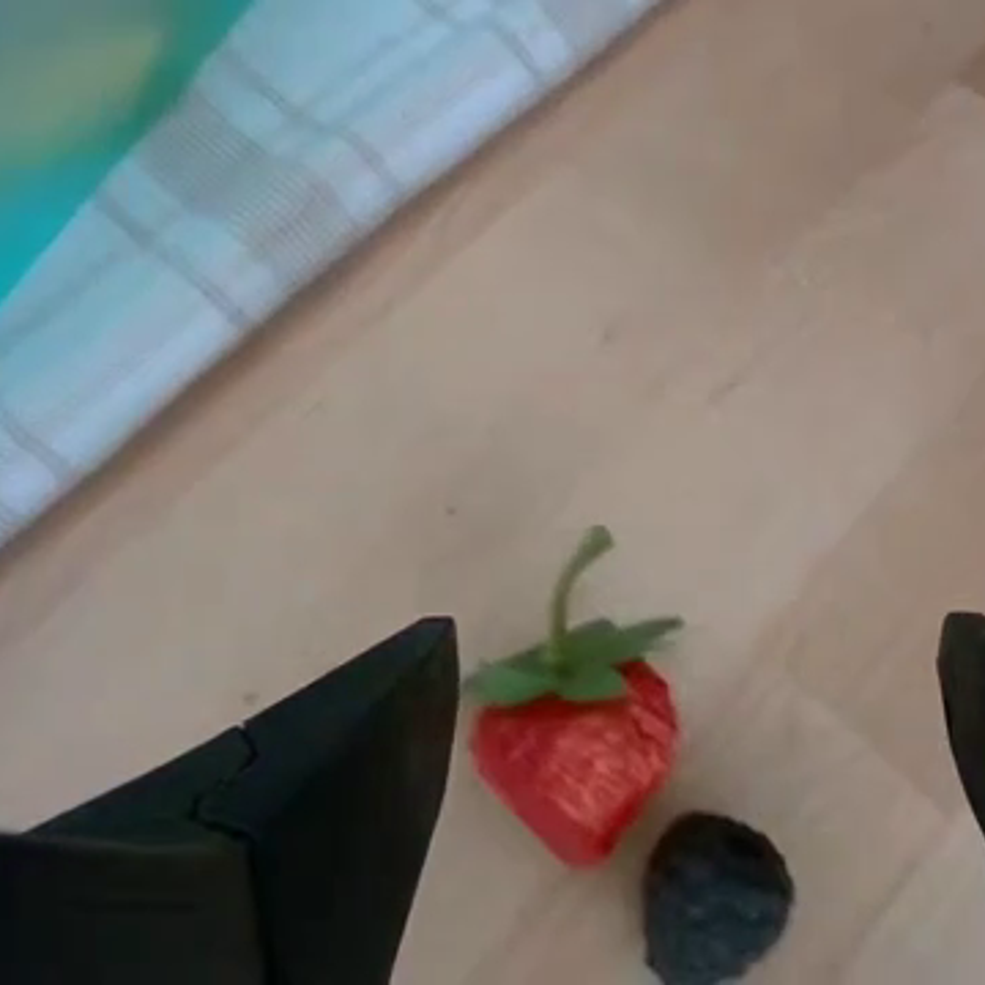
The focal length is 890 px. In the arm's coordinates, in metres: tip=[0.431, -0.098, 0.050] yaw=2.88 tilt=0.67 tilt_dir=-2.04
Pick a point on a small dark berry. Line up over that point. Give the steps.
Small dark berry: at (718, 887)
Spot straight below the gripper: (636, 680)
Offset right in the image ≈ 0.014 m
Offset up in the image ≈ -0.030 m
Image right, in the arm's axes = (cos(yaw), sin(yaw)) = (cos(2.88), sin(2.88)) = (-0.966, 0.259)
Image up, in the arm's axes = (-sin(yaw), cos(yaw)) = (-0.259, -0.966)
Move = offset right × image right + offset up × image up = 0.014 × (-0.966, 0.259) + (-0.030) × (-0.259, -0.966) = (-0.006, 0.033) m
Target = tip + move = (0.431, -0.098) + (-0.006, 0.033) = (0.425, -0.065) m
Distance to move = √((-0.006)² + 0.033²) = 0.034 m
Lined up before moving (within 0.02 m)? 0.034 ≥ 0.02, so no
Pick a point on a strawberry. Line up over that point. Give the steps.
Strawberry: at (578, 720)
Spot straight below the gripper: (636, 680)
Offset right in the image ≈ -0.009 m
Offset up in the image ≈ -0.005 m
Image right, in the arm's axes = (cos(yaw), sin(yaw)) = (cos(2.88), sin(2.88)) = (-0.966, 0.259)
Image up, in the arm's axes = (-sin(yaw), cos(yaw)) = (-0.259, -0.966)
Move = offset right × image right + offset up × image up = -0.009 × (-0.966, 0.259) + (-0.005) × (-0.259, -0.966) = (0.010, 0.002) m
Target = tip + move = (0.431, -0.098) + (0.010, 0.002) = (0.441, -0.096) m
Distance to move = √(0.010² + 0.002²) = 0.010 m
Lined up before moving (within 0.02 m)? 0.010 < 0.02, so yes
